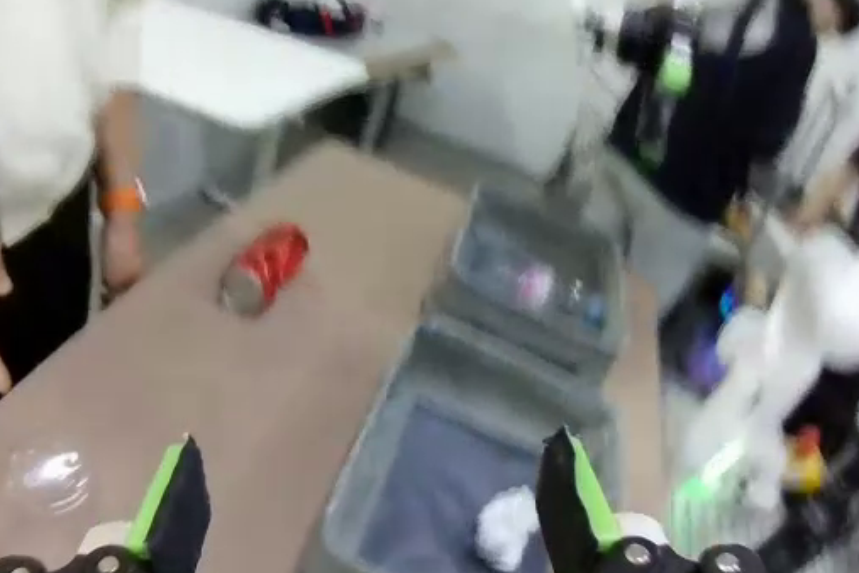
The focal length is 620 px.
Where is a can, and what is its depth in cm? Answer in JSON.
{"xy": [254, 278], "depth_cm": 60.5}
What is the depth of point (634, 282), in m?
0.910
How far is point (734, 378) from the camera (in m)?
0.735
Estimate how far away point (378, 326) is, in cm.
66.6
